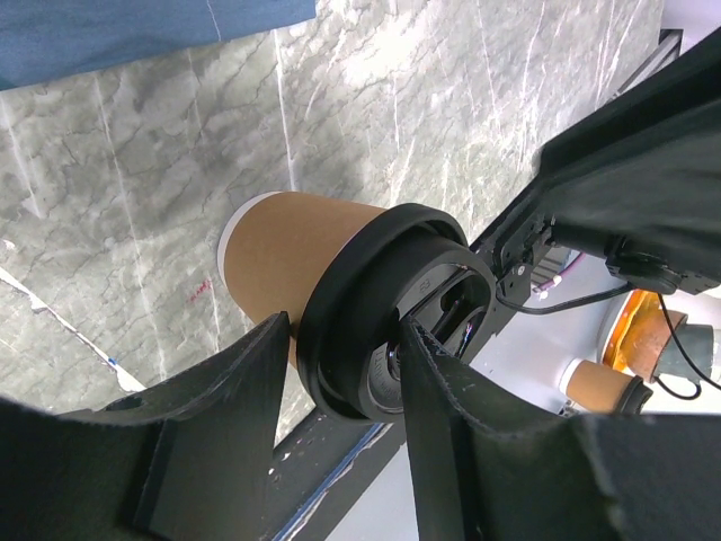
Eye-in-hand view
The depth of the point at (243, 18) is 6.9 inches.
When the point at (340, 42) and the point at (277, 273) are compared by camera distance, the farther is the point at (340, 42).
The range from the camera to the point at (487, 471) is 2.0 inches.
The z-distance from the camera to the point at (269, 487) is 11.6 inches.
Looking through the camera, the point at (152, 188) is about 7.0 inches away.
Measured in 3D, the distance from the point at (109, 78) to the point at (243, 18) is 2.3 inches.
